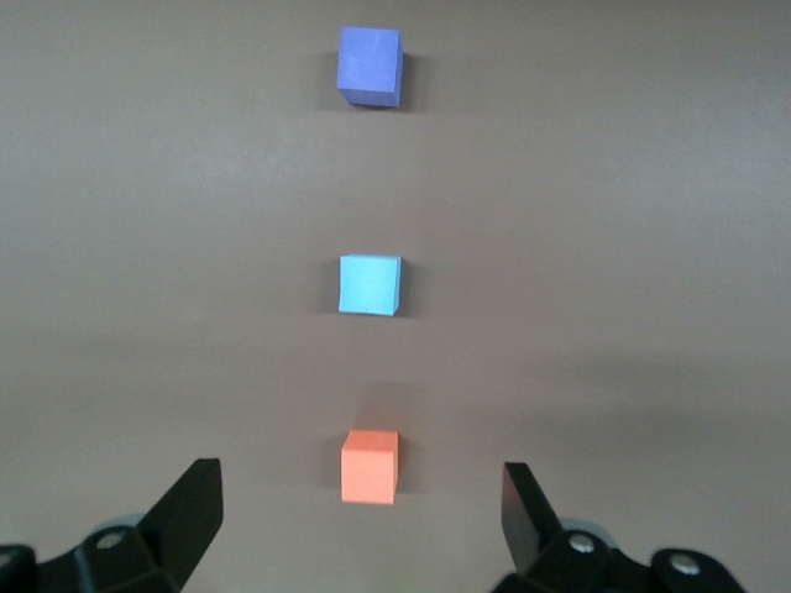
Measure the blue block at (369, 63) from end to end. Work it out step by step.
Physical size ~ 7.5 cm
Edge pixels: (367, 105), (372, 29)
Size in the image = sqrt((372 - 367)**2 + (105 - 29)**2) = 76 px
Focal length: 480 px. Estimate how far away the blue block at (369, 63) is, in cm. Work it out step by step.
Depth = focal length * physical size / size in the image = 480 * 7.5 / 76 = 47.4 cm
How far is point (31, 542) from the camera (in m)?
0.659
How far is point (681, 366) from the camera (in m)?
0.560
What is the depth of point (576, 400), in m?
0.576
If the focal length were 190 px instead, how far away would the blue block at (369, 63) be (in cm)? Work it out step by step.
Depth = focal length * physical size / size in the image = 190 * 7.5 / 76 = 18.8 cm
